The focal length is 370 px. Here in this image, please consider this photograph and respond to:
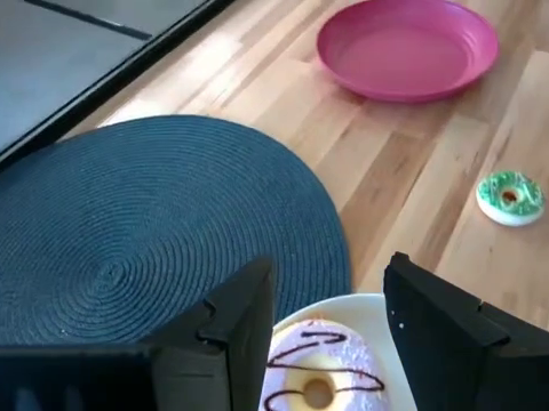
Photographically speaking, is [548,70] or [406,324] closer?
[406,324]

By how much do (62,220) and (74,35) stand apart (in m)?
2.413

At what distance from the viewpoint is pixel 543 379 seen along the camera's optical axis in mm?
44

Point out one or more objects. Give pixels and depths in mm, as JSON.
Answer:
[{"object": "pink-iced donut", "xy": [316, 371], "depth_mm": 225}]

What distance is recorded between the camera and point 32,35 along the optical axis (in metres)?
2.363

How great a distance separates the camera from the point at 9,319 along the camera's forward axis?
309mm

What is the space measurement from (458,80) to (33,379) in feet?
1.526

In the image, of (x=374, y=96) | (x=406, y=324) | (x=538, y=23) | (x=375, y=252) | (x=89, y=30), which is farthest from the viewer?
(x=89, y=30)

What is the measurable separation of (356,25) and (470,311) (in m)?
0.499

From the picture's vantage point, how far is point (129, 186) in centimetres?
38.2

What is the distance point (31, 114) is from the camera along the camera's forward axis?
1.848 metres

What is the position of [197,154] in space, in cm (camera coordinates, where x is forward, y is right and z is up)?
(39.7, -8.0, 5.3)

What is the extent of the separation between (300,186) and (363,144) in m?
0.084

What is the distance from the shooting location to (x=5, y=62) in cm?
219.6

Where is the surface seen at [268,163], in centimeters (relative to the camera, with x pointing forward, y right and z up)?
(37.6, -0.6, 4.2)

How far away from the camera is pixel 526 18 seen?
474 mm

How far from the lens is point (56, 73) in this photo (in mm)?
2063
